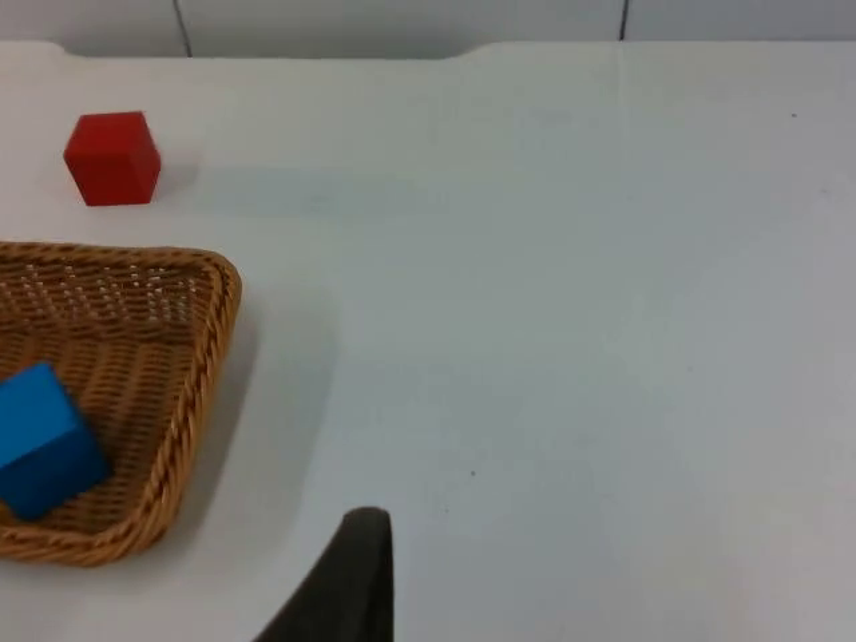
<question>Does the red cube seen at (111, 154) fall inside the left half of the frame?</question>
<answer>yes</answer>
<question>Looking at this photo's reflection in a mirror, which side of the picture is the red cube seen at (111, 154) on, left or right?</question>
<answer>right</answer>
